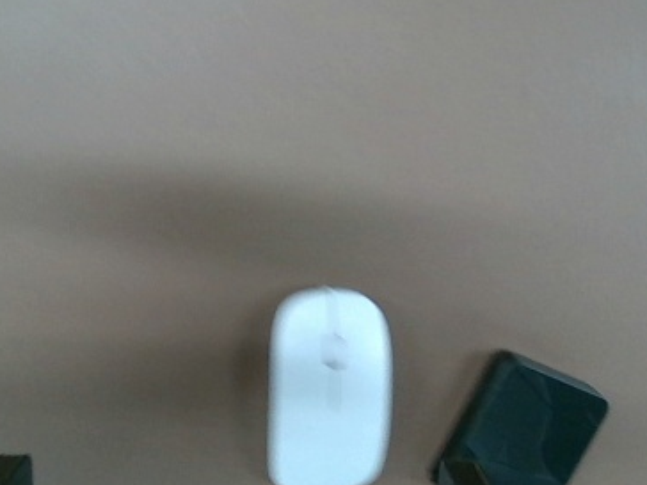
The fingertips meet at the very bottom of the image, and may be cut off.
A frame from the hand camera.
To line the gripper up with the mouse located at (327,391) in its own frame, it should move 34 mm to the right and 44 mm down.
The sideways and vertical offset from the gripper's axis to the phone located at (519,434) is 142 mm to the right and 78 mm down.
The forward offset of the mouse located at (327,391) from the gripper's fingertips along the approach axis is 181 mm.
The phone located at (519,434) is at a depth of 379 mm.
